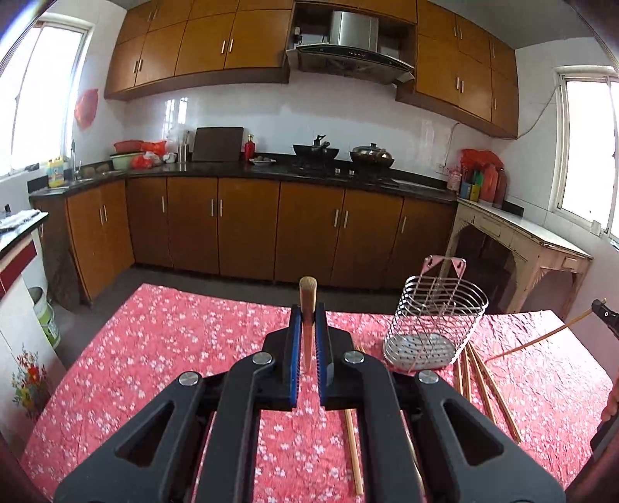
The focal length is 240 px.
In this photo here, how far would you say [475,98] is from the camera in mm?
1212

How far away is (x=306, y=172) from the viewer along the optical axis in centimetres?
143.2

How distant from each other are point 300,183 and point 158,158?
1.30 meters

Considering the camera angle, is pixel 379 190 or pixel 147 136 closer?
pixel 379 190

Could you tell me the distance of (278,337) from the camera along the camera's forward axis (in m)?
0.09

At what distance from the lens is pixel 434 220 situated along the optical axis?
1415mm

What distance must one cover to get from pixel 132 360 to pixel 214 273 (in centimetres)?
137.0

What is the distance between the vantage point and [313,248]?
149.6cm

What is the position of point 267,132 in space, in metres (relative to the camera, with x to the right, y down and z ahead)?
(-0.327, -0.943, 1.712)

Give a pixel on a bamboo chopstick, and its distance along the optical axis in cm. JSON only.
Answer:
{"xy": [308, 310], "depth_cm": 11.7}

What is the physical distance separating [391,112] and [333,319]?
1861mm

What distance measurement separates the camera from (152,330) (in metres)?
0.32

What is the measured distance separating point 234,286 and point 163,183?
842 millimetres

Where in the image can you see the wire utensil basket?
(435, 321)

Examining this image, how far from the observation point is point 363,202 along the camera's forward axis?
4.509ft

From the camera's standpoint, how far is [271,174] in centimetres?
130.9

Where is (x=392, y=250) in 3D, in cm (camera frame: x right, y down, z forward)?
(55.2, -0.8, 150.3)

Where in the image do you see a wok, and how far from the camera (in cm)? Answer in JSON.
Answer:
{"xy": [315, 149], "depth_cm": 137.2}

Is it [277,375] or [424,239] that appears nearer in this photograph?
[277,375]

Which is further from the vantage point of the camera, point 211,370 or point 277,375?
point 211,370

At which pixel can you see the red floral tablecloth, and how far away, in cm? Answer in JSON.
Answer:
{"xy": [174, 348], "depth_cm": 30.1}
